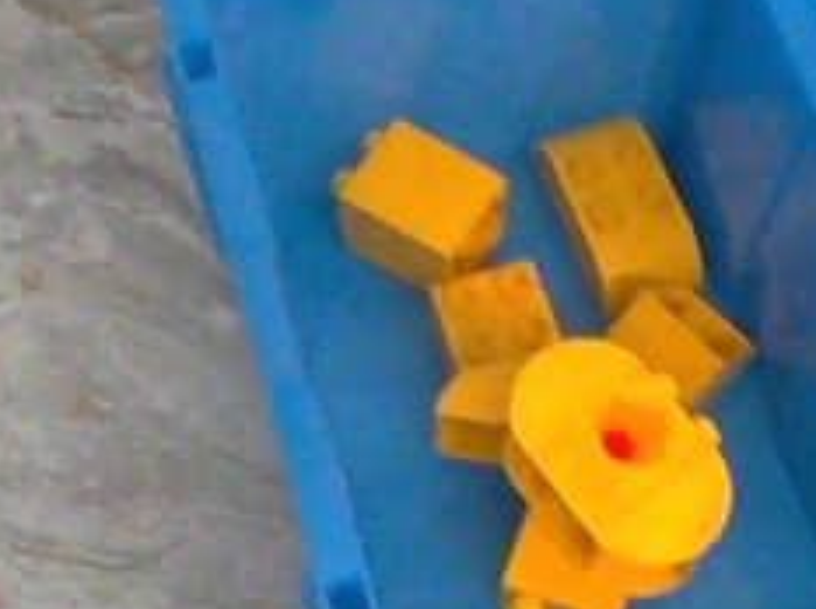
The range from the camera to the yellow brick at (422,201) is 0.40 m.
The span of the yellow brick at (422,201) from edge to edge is 0.05 m.
